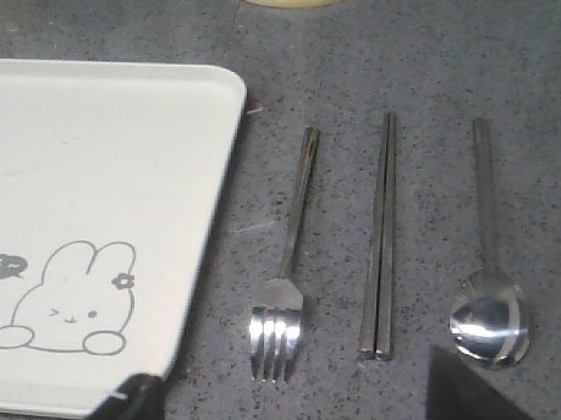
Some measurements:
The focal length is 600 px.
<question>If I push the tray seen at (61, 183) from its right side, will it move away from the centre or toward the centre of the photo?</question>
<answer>Away from the centre</answer>
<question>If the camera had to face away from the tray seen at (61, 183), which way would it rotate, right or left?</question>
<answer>Right</answer>
